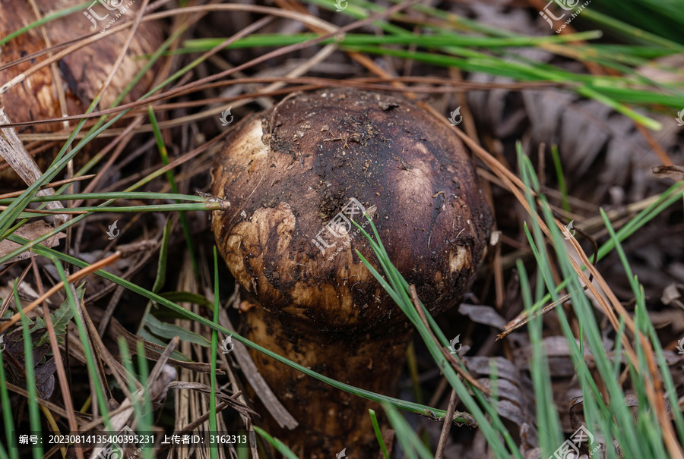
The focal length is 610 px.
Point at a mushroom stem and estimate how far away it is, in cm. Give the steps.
Location: (333, 363)
Edge pixels: (249, 312), (377, 441)
Size in pixels = √((377 - 249)² + (441 - 312)²) = 182 px
Real size ≈ 4.2 cm
Distance from the camera = focal length × real size / size in pixels = 610 × 4.2 / 182 = 14.1 cm
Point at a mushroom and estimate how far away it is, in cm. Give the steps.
Location: (318, 246)
Edge pixels: (318, 456), (361, 92)
Size in pixels = √((361 - 318)² + (456 - 92)²) = 367 px
Real size ≈ 7.5 cm
Distance from the camera = focal length × real size / size in pixels = 610 × 7.5 / 367 = 12.5 cm
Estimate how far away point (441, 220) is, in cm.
12.3
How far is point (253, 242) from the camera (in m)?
0.120
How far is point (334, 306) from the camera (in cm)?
11.9
